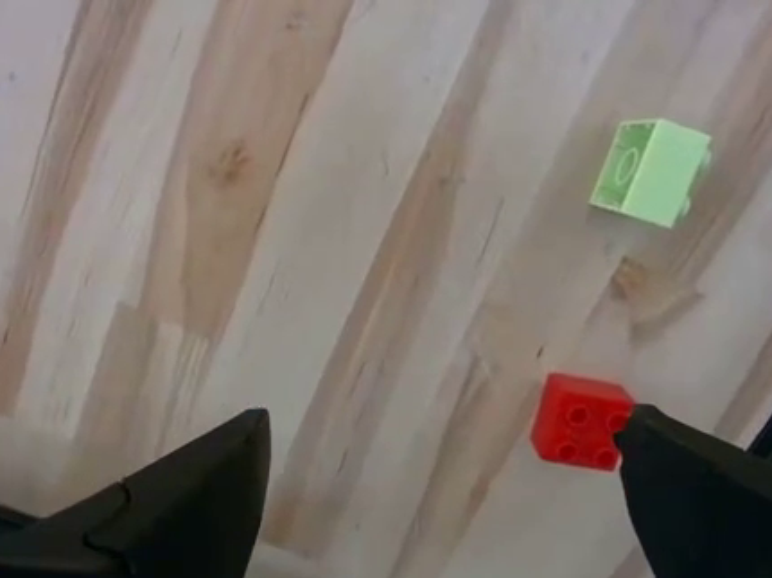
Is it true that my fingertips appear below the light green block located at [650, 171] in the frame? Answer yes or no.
yes
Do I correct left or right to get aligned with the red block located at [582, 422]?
right
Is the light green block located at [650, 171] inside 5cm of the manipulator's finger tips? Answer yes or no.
no
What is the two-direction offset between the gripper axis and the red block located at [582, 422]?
66mm to the right, 57mm down
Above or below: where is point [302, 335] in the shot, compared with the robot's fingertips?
above
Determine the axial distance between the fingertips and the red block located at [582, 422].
approx. 106mm
